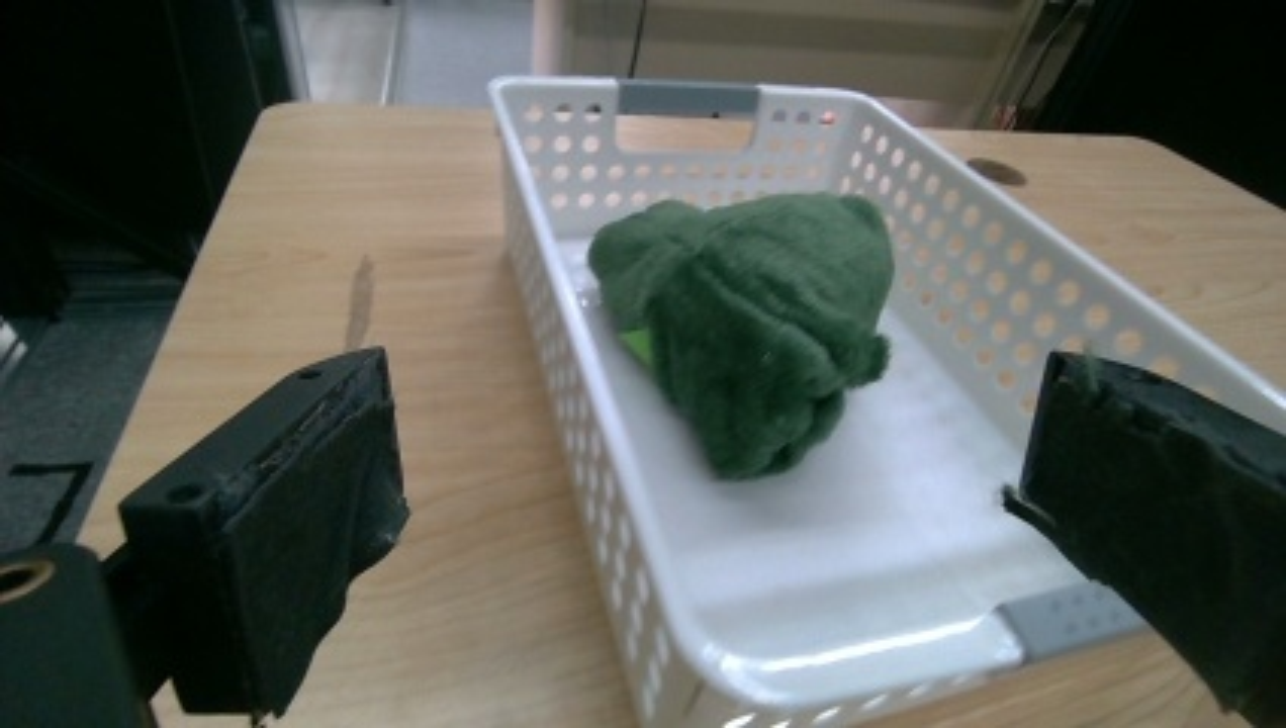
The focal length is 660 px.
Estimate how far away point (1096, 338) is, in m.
0.246
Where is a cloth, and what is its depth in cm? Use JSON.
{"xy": [750, 323], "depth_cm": 21.2}
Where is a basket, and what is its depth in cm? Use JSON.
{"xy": [577, 377], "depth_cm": 17.3}
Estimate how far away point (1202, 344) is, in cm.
21.5
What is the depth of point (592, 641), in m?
0.194
